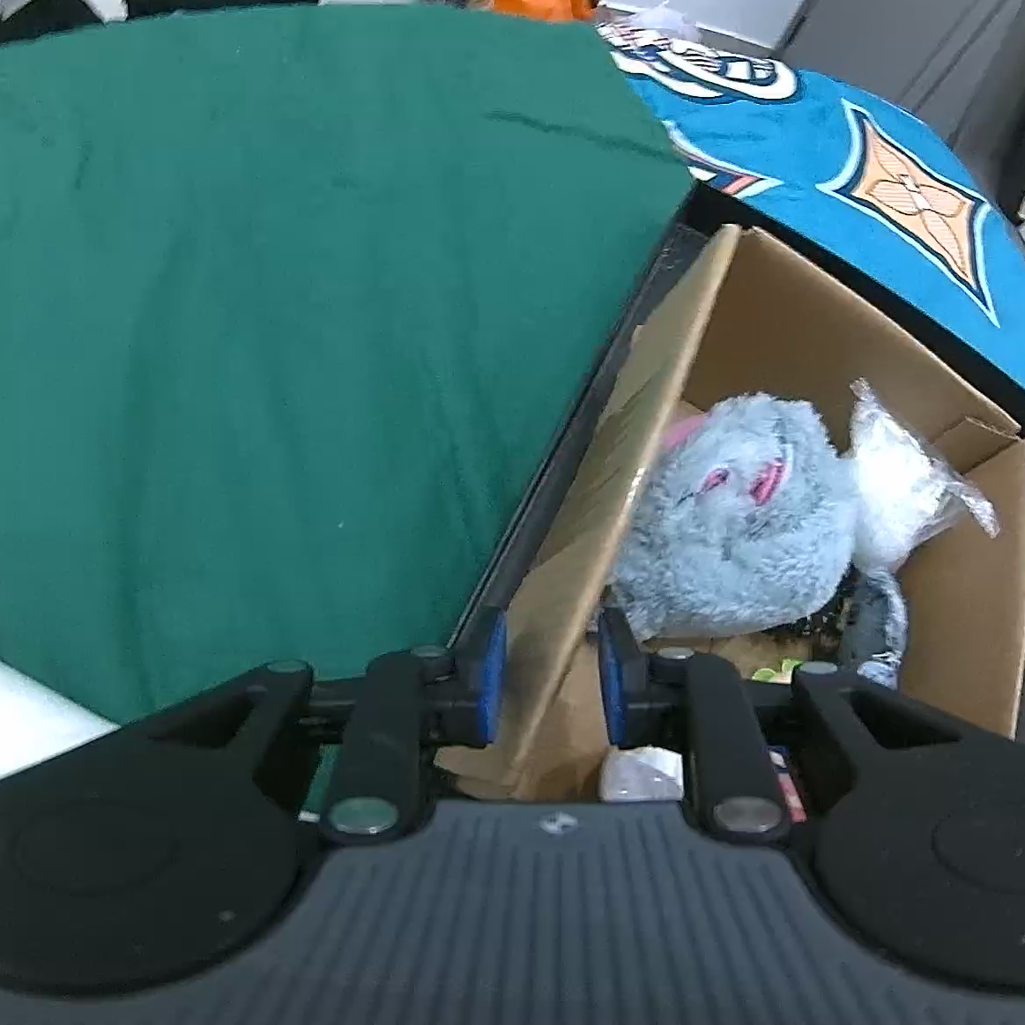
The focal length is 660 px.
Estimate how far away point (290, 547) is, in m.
0.226
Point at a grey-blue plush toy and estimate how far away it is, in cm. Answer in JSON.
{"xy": [737, 541], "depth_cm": 18.9}
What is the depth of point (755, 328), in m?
0.237
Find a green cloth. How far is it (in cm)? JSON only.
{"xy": [237, 318], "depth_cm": 26.1}
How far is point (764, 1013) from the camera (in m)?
0.034
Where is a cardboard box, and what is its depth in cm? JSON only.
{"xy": [756, 318], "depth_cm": 23.5}
